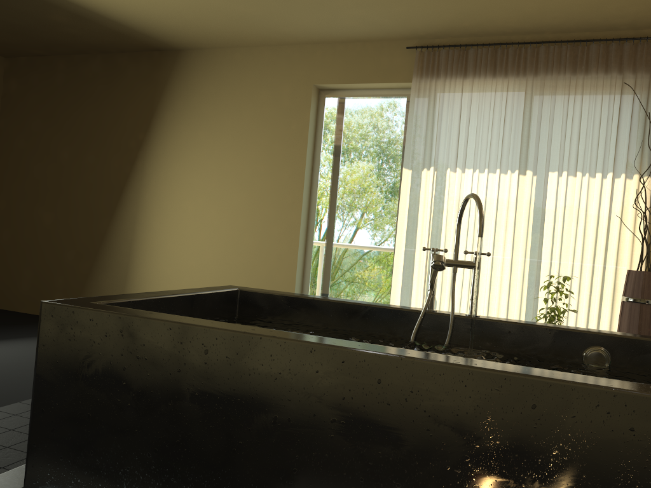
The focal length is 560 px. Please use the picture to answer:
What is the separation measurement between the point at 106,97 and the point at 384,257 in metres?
3.17

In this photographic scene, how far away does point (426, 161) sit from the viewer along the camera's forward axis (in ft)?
14.4

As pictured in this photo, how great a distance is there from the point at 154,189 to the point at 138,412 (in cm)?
411

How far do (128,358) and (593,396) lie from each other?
3.61 ft

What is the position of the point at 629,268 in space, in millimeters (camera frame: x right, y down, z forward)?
(2099, 228, 3890)

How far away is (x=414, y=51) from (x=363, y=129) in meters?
0.75

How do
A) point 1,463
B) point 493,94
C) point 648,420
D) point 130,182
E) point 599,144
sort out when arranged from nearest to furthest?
point 648,420 < point 1,463 < point 599,144 < point 493,94 < point 130,182

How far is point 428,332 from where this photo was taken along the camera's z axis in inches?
85.5

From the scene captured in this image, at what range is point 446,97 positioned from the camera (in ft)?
14.3

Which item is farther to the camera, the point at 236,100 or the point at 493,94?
the point at 236,100

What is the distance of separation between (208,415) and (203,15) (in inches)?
147

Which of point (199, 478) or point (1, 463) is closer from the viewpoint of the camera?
point (199, 478)

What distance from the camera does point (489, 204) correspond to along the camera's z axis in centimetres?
421

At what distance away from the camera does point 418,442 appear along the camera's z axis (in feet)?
3.96

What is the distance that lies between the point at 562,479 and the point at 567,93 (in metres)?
3.55

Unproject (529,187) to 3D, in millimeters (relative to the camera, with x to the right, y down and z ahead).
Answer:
(1496, -350, 4138)

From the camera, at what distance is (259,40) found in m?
4.82

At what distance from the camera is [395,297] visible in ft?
14.5

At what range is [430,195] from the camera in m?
4.39

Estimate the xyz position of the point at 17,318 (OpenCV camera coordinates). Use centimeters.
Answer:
(-297, 80, 543)

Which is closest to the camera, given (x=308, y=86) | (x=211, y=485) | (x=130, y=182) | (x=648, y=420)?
(x=648, y=420)

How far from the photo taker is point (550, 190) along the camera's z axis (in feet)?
13.4

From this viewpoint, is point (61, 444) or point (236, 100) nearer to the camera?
point (61, 444)
